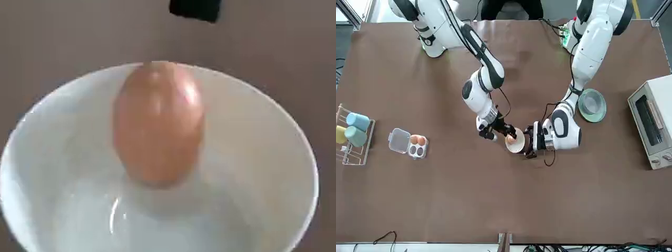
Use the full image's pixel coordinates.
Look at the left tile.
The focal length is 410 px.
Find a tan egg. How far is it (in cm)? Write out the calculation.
Pixel: (158, 121)
Edge pixels: (158, 61), (158, 187)
Size in the image = 187 - 61 = 126 px
Physical size ≈ 5.8 cm
Depth = focal length · physical size / size in the image = 410 · 5.8 / 126 = 18.9 cm
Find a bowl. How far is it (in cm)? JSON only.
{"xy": [156, 202], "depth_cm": 19.2}
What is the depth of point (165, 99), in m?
0.177
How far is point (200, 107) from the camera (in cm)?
18.6
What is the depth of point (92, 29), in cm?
30.4
